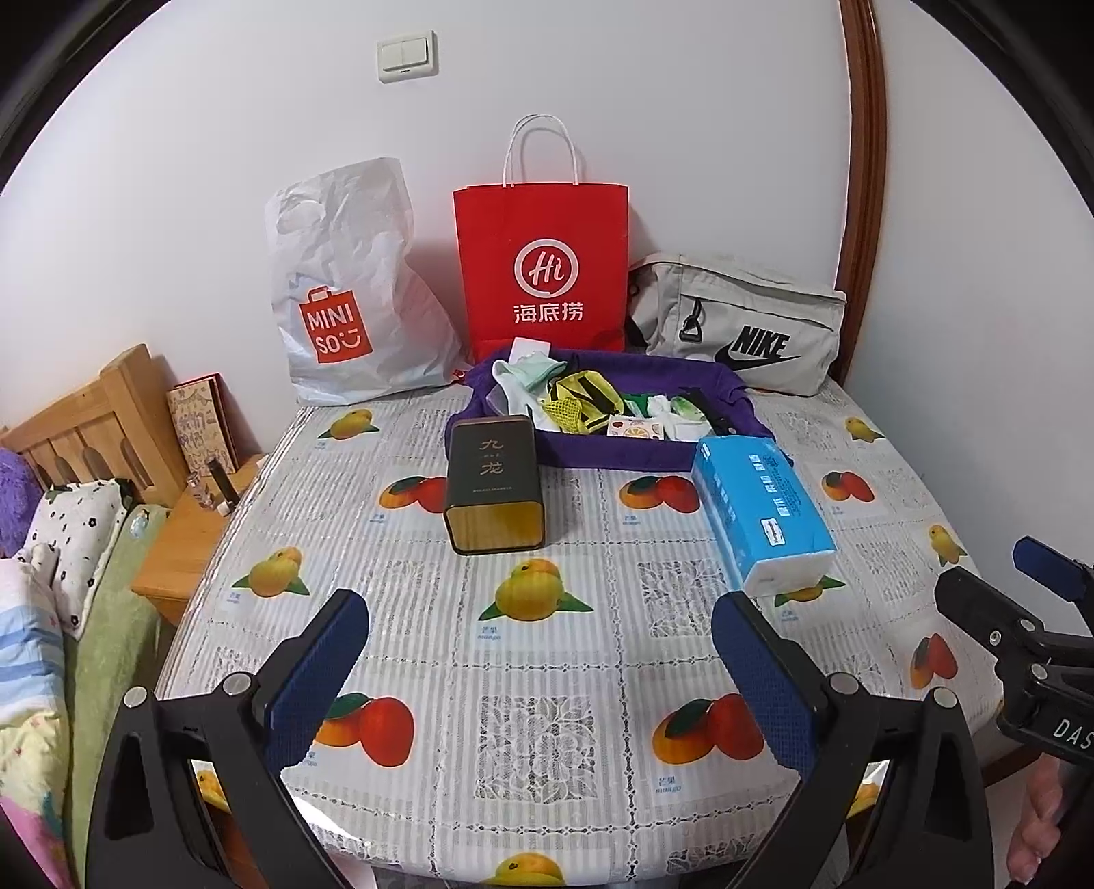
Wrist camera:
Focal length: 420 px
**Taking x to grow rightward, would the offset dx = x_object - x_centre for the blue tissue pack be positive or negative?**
positive

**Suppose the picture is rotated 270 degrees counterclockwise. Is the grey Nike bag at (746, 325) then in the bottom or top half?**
bottom

